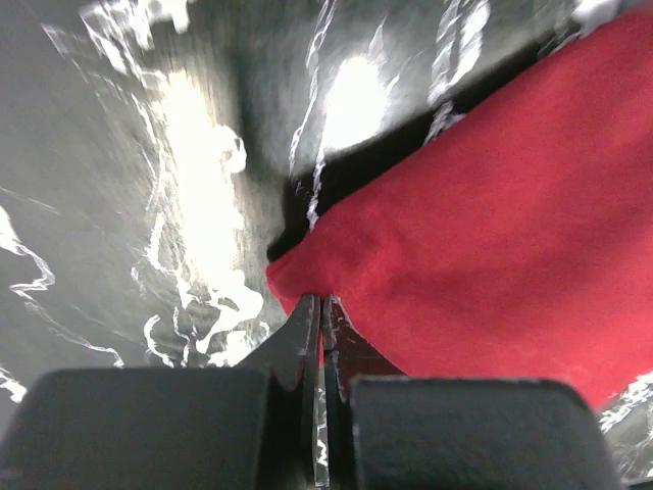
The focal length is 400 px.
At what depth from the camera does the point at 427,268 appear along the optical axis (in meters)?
0.180

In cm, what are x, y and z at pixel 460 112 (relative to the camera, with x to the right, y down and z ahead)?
(5.7, -5.9, 17.1)

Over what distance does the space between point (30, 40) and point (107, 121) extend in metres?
0.033

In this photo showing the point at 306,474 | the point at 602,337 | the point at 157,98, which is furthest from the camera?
the point at 602,337

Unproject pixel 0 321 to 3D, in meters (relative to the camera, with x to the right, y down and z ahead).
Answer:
(-0.156, 0.034, 0.187)

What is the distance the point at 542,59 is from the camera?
6.06 inches

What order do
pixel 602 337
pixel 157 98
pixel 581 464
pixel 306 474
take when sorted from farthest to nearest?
pixel 602 337 > pixel 157 98 > pixel 306 474 > pixel 581 464

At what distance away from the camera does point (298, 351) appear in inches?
3.48

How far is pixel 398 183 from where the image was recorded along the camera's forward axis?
16.4 cm

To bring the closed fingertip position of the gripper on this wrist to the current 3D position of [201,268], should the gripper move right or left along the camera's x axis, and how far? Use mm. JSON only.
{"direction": "left", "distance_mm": 59}

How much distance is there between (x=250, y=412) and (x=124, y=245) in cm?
16.8

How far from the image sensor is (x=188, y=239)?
182 millimetres

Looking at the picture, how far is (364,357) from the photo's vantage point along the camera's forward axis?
8.5cm

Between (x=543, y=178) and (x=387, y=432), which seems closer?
(x=387, y=432)

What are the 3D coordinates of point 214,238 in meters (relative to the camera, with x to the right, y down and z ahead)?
(-0.052, -0.005, 0.183)

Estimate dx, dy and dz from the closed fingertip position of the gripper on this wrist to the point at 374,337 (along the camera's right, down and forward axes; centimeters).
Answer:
(2.5, 2.4, 4.4)

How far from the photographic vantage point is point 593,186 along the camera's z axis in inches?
6.54

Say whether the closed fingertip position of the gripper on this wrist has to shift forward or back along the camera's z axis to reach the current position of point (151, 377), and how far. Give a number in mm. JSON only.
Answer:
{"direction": "back", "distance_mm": 115}

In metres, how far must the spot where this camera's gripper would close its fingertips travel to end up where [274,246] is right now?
0.052

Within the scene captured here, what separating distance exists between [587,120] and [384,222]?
0.090 m

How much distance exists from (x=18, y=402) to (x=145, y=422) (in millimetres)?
251

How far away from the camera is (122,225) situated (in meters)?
0.173

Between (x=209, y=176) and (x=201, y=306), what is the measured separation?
71 millimetres

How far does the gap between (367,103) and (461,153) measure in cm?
4.3

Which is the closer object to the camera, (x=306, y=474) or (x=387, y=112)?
(x=306, y=474)

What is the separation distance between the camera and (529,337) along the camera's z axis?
188 millimetres

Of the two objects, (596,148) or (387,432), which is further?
(596,148)
